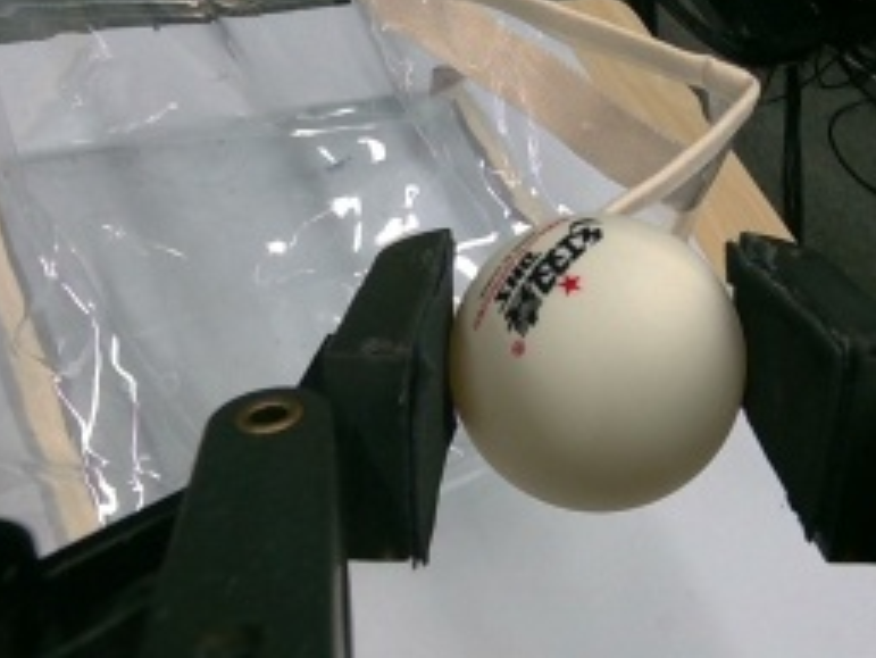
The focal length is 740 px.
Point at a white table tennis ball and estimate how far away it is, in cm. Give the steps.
Pixel: (598, 346)
Edge pixels: (451, 363), (744, 363)
Apparent size = 744 - 451 = 293 px
Actual size ≈ 3.6 cm
Depth = focal length × actual size / apparent size = 740 × 3.6 / 293 = 9.1 cm
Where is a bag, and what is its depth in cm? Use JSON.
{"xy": [131, 155], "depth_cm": 35.4}
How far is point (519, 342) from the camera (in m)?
0.087
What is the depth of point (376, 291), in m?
0.088
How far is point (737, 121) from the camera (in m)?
0.204
